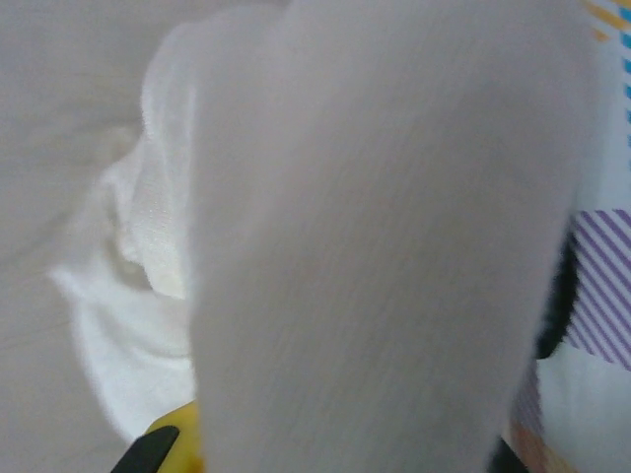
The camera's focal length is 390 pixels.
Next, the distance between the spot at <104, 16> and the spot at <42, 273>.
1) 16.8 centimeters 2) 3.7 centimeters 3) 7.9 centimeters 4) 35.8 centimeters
1) 16.8 centimeters

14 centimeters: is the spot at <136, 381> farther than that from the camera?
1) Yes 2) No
1) Yes

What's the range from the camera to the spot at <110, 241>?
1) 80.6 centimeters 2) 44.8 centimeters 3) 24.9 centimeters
3) 24.9 centimeters

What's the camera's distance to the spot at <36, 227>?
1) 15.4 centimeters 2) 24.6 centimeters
2) 24.6 centimeters

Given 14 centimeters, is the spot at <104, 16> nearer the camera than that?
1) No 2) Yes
1) No

